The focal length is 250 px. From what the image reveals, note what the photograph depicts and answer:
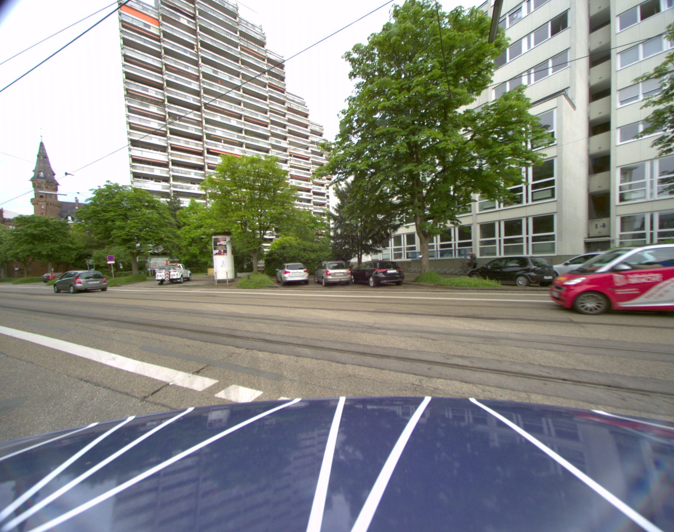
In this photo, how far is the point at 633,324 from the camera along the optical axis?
16.7ft

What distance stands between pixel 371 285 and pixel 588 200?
21506mm

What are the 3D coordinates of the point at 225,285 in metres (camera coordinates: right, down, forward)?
(-8.53, 1.52, 19.65)

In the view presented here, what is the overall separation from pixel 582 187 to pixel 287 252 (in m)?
25.3

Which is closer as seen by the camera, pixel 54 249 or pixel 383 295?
pixel 383 295

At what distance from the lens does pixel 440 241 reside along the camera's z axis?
2655cm

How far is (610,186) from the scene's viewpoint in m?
19.7

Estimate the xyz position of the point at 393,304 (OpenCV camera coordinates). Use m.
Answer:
(1.99, 1.34, 8.70)

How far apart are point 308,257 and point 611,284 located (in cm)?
1964

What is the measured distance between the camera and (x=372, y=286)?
1326 centimetres

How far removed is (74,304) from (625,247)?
109 ft

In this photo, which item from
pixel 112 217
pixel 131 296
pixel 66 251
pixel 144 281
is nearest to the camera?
pixel 131 296

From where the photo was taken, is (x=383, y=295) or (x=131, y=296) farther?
(x=131, y=296)

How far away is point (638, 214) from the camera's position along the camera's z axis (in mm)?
18130

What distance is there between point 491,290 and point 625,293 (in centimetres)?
510

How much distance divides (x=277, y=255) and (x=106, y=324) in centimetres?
1746

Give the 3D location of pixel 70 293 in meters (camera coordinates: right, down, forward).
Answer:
(-19.31, 2.02, 18.84)

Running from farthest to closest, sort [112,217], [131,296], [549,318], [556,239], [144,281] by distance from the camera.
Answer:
[144,281]
[112,217]
[556,239]
[131,296]
[549,318]

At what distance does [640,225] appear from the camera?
21509mm

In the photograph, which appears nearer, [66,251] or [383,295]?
[383,295]

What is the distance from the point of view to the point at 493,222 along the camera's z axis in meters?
19.8

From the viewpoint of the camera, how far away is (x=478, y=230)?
814 inches

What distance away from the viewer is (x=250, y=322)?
22.7 ft
